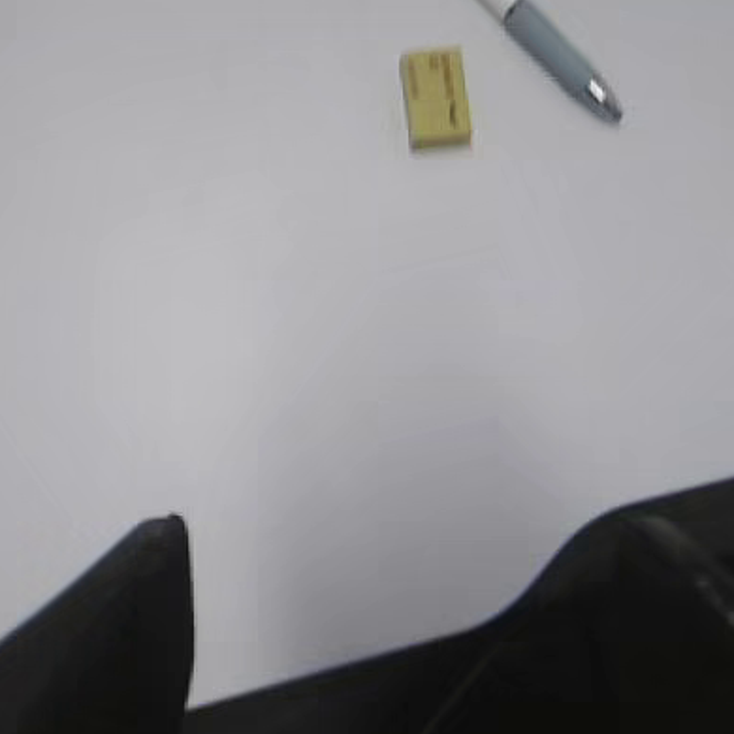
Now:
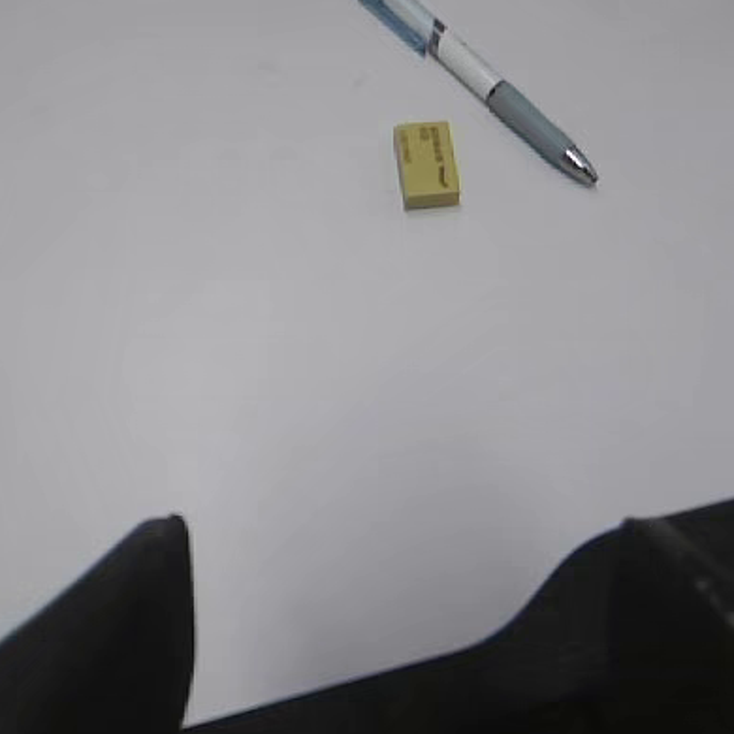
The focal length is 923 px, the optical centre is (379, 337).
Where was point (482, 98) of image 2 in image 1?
[499, 18]
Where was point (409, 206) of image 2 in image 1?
[416, 145]
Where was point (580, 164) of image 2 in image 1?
[602, 98]
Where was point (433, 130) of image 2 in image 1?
[444, 60]
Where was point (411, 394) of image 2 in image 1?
[417, 355]
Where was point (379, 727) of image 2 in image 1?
hidden
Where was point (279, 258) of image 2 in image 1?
[274, 204]
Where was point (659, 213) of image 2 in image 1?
[689, 152]
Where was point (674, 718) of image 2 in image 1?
on the gripper
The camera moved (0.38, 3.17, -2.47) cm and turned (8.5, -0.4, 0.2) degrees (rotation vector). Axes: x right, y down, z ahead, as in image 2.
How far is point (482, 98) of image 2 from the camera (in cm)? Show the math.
In image 1: (499, 18)
Lens distortion: small
With the camera's turn undone = (499, 18) rotated by (-8.5, 0.4, -0.2) degrees = (500, 164)
Disparity in y = 164 − 98 = 66 px
Pixels from centre = 164 − 337 = -173 px
Depth = (focal length × move down − pixels from centre × move ahead) / disparity = (923 × 3.17 − (-173) × (-2.47)) / 66 = (2925.91 − 427.31) / 66 = 2498.6 / 66 = 37.9 cm
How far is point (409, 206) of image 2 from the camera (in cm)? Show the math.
In image 1: (416, 145)
Lens distortion: small
With the camera's turn undone = (416, 145) rotated by (-8.5, 0.4, -0.2) degrees = (421, 284)
Disparity in y = 284 − 206 = 78 px
Pixels from centre = 284 − 337 = -53 px
Depth = (focal length × move down − pixels from centre × move ahead) / disparity = (923 × 3.17 − (-53) × (-2.47)) / 78 = (2925.91 − 130.91) / 78 = 2795 / 78 = 35.8 cm
